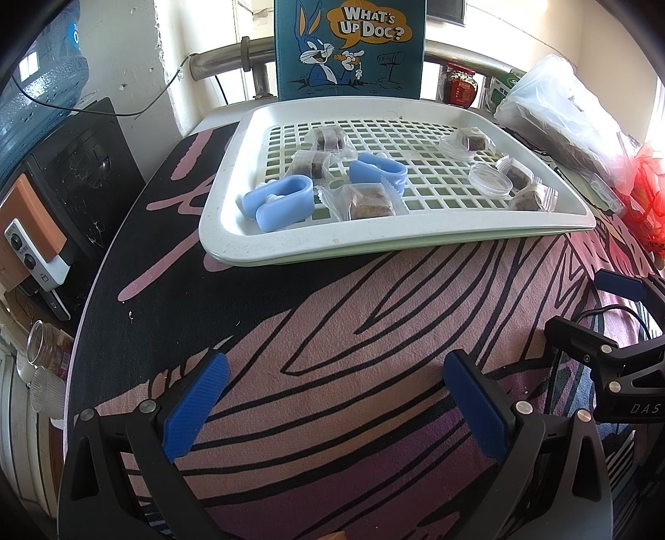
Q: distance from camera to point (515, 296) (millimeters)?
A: 129 mm.
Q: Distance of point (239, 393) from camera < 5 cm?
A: No.
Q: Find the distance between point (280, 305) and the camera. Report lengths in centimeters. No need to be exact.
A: 13 cm.
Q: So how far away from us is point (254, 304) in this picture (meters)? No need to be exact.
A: 0.13 m.
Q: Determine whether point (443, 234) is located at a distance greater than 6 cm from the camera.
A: Yes.
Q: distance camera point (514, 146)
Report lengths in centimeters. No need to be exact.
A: 21 cm.
